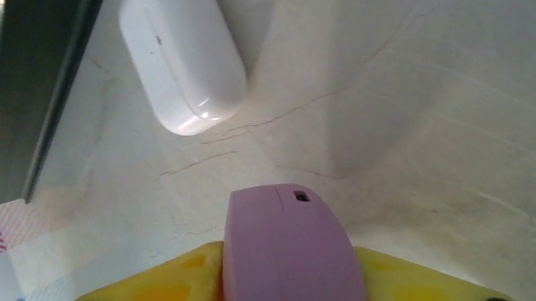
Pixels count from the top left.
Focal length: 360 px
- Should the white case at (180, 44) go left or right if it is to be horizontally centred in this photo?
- right
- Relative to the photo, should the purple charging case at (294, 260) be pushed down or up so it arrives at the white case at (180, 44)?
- up
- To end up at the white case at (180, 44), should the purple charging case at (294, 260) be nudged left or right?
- left
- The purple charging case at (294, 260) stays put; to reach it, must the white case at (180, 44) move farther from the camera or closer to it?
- closer
